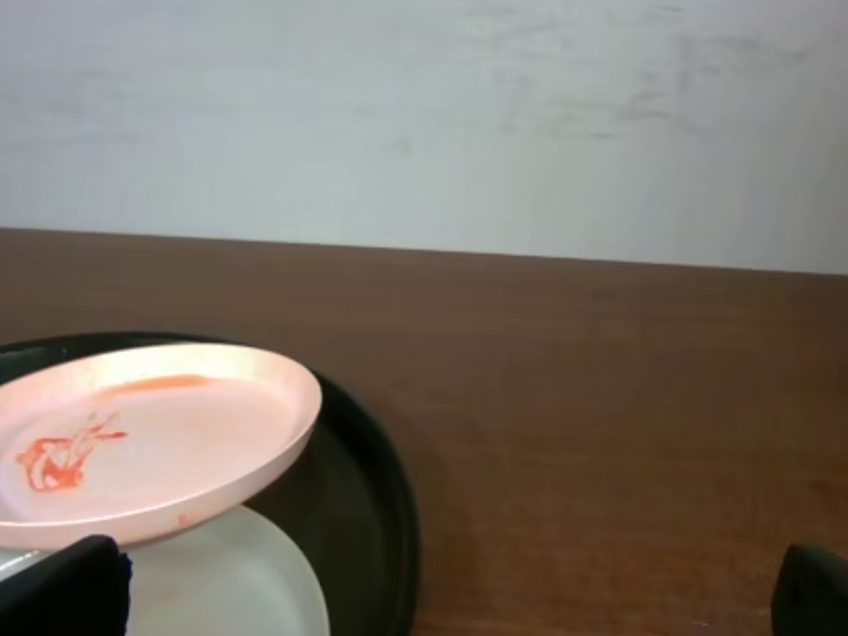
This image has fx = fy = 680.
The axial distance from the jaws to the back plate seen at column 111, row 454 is 20.8 cm.
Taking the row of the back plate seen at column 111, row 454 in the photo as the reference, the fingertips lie below it.
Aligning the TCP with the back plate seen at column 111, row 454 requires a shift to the left.
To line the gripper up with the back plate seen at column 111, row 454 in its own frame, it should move 17.1 cm to the left and 12.8 cm down.
